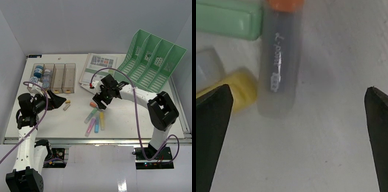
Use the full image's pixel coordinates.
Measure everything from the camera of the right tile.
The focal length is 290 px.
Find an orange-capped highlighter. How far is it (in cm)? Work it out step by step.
Pixel: (281, 23)
Opposite edges: (263, 20), (301, 24)
Size in pixels = sqrt((301 - 263)**2 + (24 - 20)**2) = 38 px
Physical size ~ 2.3 cm
Depth = focal length * physical size / size in pixels = 290 * 2.3 / 38 = 17.6 cm
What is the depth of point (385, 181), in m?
0.110
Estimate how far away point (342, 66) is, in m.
0.192
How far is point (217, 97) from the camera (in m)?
0.127
